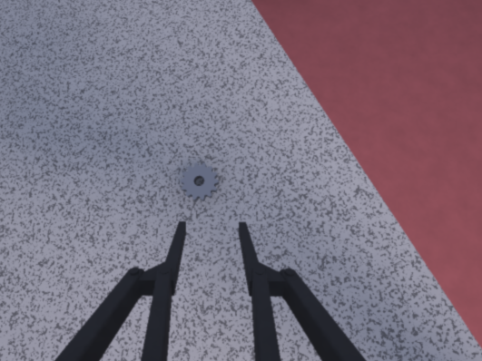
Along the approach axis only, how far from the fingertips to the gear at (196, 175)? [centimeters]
That'd be 9.7 cm.
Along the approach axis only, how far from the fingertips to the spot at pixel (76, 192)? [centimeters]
That'd be 10.7 cm.
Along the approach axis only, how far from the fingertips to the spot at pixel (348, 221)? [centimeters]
That'd be 6.8 cm.
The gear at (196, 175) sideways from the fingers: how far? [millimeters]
I'd say 18 mm left.
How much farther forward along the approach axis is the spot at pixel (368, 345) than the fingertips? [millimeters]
6 mm ahead.
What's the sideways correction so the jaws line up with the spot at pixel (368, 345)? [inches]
Roughly 5.5 in right.
